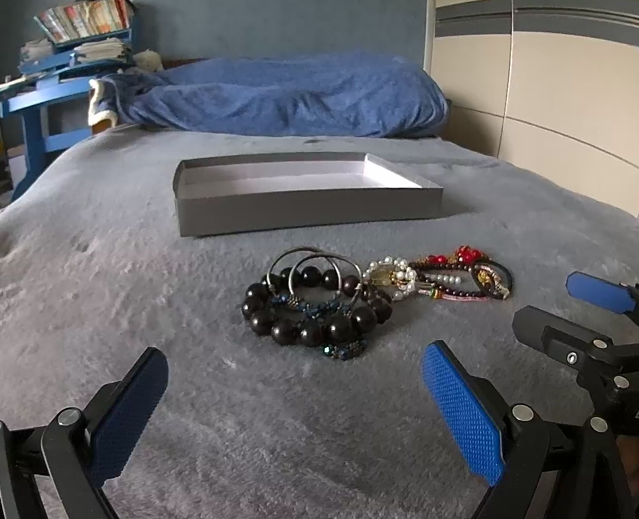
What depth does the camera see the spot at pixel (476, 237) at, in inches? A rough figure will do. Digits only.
13
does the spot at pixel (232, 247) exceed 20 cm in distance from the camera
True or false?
True.
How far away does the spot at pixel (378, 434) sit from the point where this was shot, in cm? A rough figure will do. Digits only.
11
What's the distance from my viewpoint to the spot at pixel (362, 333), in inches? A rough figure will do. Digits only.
7
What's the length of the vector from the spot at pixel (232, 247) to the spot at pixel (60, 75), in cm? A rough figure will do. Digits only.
158
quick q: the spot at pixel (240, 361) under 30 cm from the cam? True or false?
True.
